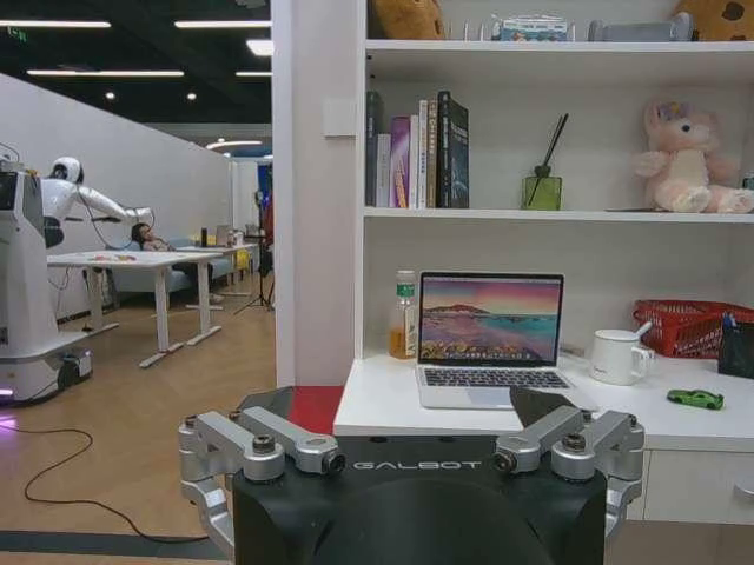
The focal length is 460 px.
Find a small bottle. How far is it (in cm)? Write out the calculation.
Pixel: (404, 328)
Edge pixels: (402, 271), (402, 358)
Size in the image = 358 - 271 = 87 px
Physical size ≈ 19.3 cm
Depth = focal length × physical size / size in the image = 460 × 19.3 / 87 = 102.0 cm
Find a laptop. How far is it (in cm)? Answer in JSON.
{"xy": [488, 324], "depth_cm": 94.3}
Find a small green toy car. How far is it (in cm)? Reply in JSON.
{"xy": [700, 399], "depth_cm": 79.0}
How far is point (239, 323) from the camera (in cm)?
446.2
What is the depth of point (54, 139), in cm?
414.6
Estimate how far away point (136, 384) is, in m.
2.833
